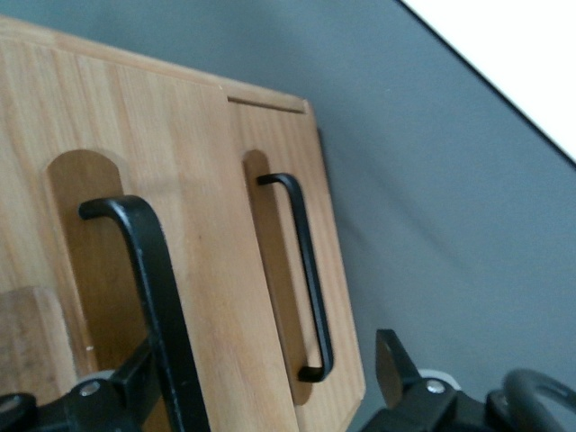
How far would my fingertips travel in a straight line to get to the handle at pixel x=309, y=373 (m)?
Approximately 0.142 metres.
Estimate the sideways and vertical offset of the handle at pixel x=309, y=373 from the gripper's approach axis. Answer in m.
0.023 metres to the right, then 0.087 metres down.
